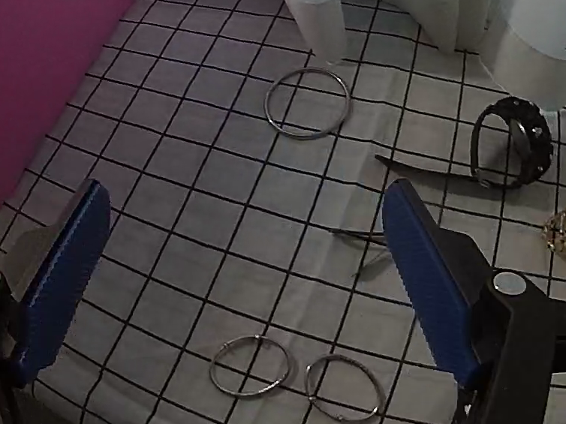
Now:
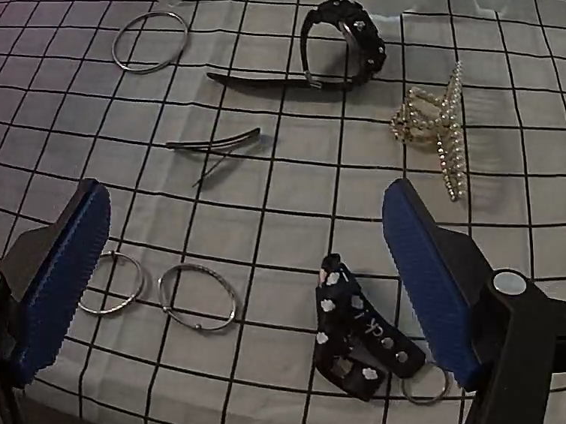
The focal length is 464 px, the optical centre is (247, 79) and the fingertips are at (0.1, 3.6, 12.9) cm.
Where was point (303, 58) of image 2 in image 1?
[473, 151]
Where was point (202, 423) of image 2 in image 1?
out of view
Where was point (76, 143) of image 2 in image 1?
[222, 208]
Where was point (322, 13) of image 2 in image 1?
[499, 108]
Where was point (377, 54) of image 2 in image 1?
[546, 160]
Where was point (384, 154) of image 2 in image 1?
[534, 261]
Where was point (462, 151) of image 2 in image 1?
out of view
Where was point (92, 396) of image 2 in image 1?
out of view
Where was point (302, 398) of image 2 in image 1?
out of view
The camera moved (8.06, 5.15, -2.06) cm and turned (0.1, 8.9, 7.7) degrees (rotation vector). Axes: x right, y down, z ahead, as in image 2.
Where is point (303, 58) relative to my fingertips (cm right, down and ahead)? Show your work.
Match in image 1: (473, 151)
Lens distortion: too large to triangulate
Depth ≈ 34.4 cm
Right of the camera = (x - centre x) * depth / focal length = (303 - 247) * 34.4 / 464 = 4.2 cm
Down from the camera = (y - centre y) * depth / focal length = (58 - 79) * 34.4 / 464 = -1.6 cm
Offset = (right, down, depth) - fingertips = (4.2, -1.6, 34.4) - (0.1, 3.6, 12.9) = (4.1, -5.2, 21.5) cm
Between the fingers? no
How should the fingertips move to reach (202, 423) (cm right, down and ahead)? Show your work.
Match in image 1: out of view, so can't triangulate
Depth ≈ 22.0 cm
Right of the camera ≈ -2.7 cm
Down from the camera ≈ 20.6 cm
Offset = (right, down, depth) - fingertips = (-2.7, 20.6, 22.0) - (0.1, 3.6, 12.9) = (-2.8, 17.0, 9.1) cm
Between the fingers? no
